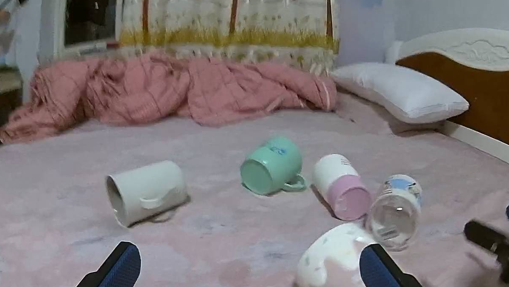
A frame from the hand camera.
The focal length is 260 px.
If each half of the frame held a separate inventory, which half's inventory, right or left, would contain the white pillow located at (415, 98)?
Right
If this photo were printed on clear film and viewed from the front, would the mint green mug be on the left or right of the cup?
Right
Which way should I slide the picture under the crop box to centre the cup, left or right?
Right
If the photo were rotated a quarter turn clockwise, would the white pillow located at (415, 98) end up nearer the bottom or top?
Bottom
